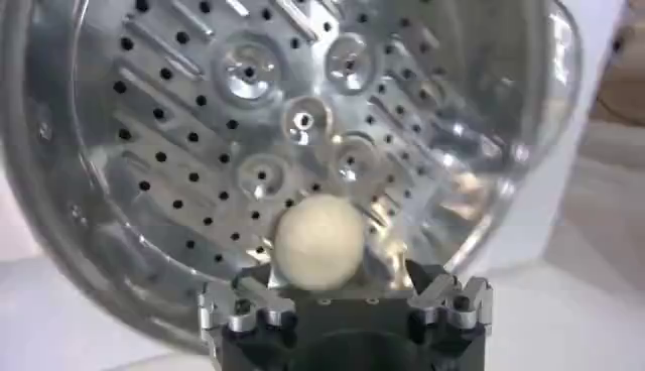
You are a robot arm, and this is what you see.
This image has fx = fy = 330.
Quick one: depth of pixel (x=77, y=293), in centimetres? 36.0 centimetres
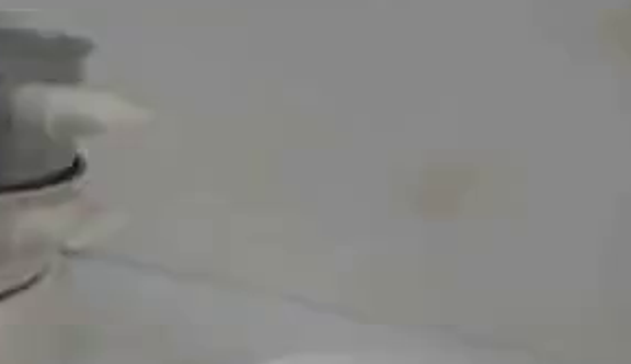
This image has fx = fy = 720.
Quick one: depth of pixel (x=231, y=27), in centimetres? 68.4 centimetres
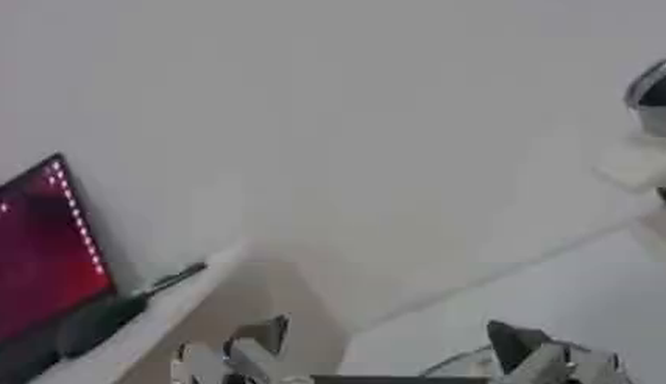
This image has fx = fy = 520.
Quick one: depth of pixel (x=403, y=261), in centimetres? 74.7 centimetres
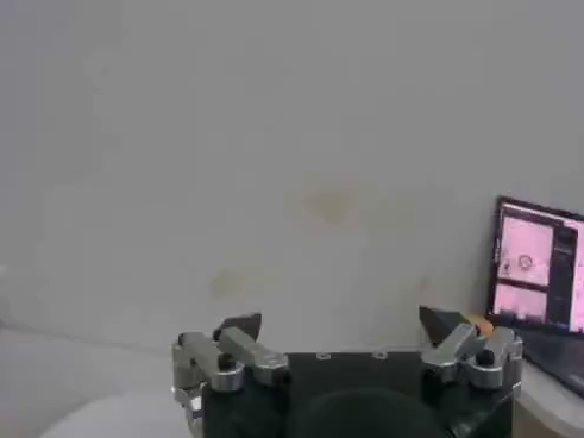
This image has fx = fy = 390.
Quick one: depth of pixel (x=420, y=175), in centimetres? 71.3 centimetres
